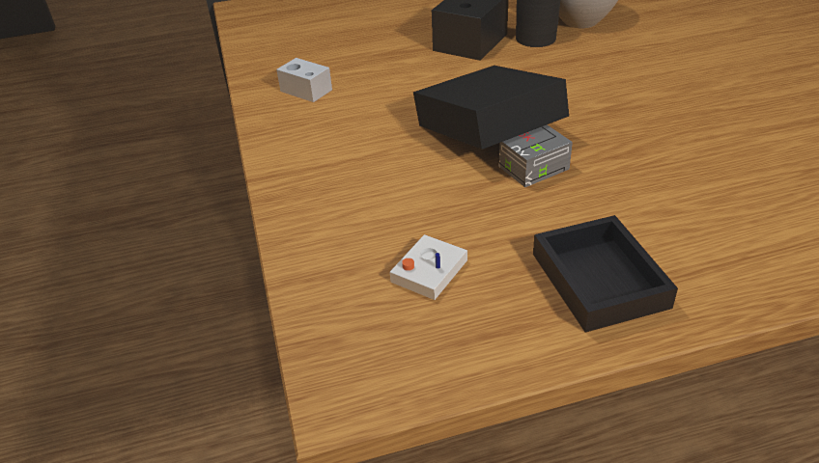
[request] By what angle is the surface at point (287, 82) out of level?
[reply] 90°
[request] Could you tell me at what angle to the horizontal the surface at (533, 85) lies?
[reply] 14°
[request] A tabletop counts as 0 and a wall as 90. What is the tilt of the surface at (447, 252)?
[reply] 0°
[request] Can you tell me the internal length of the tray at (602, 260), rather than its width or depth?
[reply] 0.10 m
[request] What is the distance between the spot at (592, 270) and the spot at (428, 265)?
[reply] 0.16 m
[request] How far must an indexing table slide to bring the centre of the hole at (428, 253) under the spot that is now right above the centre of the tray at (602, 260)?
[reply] 0.17 m
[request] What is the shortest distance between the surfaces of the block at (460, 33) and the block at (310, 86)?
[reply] 0.18 m
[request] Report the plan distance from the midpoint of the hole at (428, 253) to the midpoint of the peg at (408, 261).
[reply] 0.03 m
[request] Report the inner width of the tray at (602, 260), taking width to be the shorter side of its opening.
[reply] 0.07 m
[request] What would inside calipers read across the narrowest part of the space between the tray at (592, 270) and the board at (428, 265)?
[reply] 0.07 m
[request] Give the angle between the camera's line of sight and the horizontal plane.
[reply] 40°
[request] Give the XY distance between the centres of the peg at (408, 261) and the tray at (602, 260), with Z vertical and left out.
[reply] 0.18 m
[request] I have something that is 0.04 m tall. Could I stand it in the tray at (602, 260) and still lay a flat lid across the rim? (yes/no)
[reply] no
